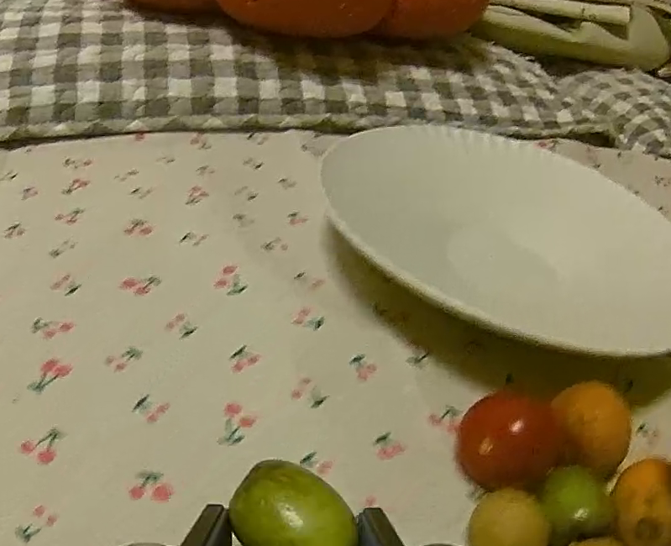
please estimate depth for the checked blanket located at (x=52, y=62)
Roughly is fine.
379mm.
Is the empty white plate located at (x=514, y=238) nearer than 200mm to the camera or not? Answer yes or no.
No.
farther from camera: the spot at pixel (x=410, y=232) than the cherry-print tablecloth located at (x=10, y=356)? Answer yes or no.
Yes.
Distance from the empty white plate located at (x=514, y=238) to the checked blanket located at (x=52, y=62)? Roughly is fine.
318mm.
